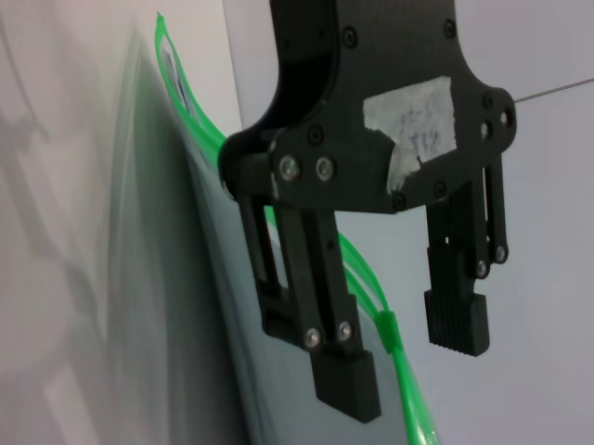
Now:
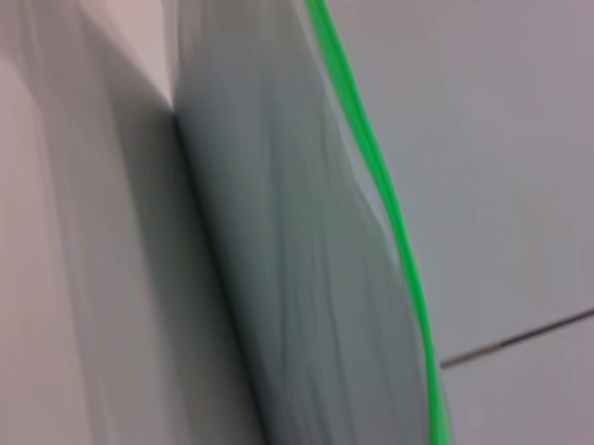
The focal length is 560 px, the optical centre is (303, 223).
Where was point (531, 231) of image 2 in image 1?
out of view
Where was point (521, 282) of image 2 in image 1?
out of view
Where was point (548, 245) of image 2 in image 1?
out of view
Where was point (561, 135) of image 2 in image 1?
out of view
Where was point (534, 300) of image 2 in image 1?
out of view
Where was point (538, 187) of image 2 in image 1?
out of view
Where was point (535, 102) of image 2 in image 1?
out of view
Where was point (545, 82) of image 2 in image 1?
out of view
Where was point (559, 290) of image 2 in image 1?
out of view
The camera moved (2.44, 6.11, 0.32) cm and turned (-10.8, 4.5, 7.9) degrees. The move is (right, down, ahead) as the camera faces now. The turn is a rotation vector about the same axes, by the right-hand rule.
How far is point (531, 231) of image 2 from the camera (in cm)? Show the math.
Same point in image 1: out of view, so can't triangulate
Depth ≈ 39.0 cm
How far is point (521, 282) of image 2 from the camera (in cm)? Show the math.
Same point in image 1: out of view, so can't triangulate
Depth ≈ 37.9 cm
